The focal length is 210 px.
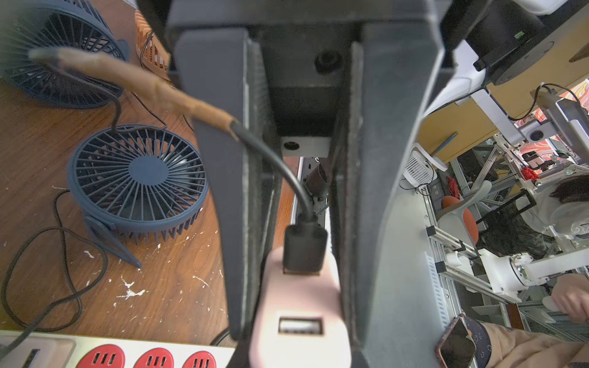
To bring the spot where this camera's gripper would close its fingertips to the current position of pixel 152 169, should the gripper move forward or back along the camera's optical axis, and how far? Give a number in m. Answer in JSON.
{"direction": "forward", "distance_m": 0.137}

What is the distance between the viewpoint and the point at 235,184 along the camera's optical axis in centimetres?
6.4

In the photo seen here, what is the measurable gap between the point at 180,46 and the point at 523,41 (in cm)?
34.9

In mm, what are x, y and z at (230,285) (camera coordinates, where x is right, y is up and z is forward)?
(-21, -27, 69)

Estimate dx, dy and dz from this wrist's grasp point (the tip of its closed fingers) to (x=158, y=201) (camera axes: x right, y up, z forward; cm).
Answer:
(-14.8, 4.8, 12.9)

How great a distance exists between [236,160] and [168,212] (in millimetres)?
204

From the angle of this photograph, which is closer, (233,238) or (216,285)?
(233,238)

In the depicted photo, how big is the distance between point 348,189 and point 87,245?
0.341m

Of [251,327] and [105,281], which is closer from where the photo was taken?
[251,327]

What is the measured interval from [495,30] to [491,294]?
67.8 cm

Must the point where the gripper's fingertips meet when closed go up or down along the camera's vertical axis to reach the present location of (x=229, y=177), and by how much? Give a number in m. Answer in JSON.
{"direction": "up", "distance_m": 0.057}

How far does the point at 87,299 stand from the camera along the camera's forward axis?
24.1 cm

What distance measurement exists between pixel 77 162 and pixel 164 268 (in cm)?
15.5

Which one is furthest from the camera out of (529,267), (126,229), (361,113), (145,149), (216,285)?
(529,267)

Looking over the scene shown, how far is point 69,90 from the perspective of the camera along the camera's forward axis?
27.9 centimetres

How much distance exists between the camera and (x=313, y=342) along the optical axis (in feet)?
0.205

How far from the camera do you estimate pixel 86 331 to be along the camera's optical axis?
0.228 m

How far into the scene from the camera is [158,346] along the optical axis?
0.755 ft

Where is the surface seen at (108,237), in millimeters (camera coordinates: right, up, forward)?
(-191, -36, 211)

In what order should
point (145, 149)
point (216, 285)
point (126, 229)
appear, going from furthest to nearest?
point (216, 285)
point (145, 149)
point (126, 229)

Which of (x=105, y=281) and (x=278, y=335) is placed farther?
(x=105, y=281)

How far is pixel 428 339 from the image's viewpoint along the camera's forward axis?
18.18 inches

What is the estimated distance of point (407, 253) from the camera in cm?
57.1

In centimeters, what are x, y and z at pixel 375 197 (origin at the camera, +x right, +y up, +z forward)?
(2.3, 0.1, 6.0)

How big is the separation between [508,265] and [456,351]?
0.961ft

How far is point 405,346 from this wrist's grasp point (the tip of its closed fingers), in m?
0.464

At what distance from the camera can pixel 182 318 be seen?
273 millimetres
